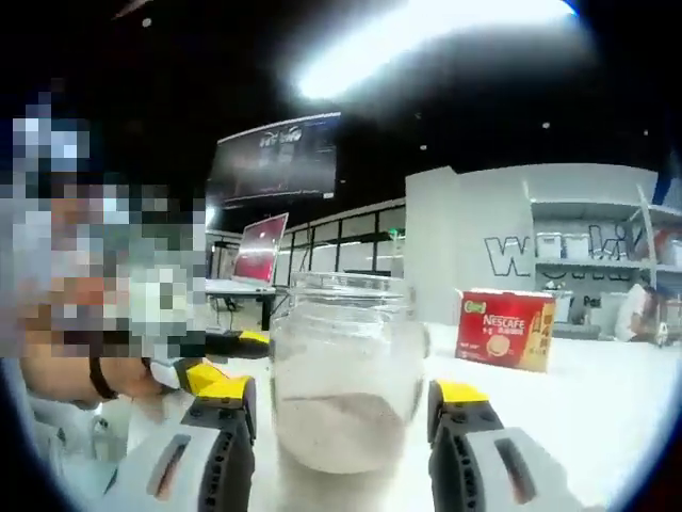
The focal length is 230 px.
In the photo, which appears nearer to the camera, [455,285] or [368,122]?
[368,122]

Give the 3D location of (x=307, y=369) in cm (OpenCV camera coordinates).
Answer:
(-1.4, 3.7, 8.3)

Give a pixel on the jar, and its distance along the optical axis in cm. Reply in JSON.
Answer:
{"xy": [343, 363], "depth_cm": 8.0}

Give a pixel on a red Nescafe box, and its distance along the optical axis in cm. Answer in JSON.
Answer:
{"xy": [503, 329], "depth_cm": 40.7}

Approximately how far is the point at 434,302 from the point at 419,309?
222mm

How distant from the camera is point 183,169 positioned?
8.763ft

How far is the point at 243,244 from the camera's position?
2.865 ft

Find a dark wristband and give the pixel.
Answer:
(98, 377)

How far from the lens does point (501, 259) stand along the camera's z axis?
214.6 centimetres

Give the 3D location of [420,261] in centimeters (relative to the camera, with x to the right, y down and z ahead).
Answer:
(99.1, -18.4, 275.6)

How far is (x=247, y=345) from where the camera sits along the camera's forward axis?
0.219 m

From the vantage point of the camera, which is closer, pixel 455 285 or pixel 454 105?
pixel 454 105

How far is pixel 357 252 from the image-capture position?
454.6 cm

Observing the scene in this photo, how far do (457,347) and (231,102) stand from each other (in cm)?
265.7

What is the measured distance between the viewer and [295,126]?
69.2cm

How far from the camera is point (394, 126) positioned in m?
2.000

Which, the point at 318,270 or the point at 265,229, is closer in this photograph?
the point at 265,229

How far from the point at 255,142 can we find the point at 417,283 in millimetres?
2487

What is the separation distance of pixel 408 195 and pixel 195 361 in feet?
10.525

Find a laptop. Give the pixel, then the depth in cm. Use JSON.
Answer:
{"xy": [261, 251], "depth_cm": 74.6}

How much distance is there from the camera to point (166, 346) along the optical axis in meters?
0.165
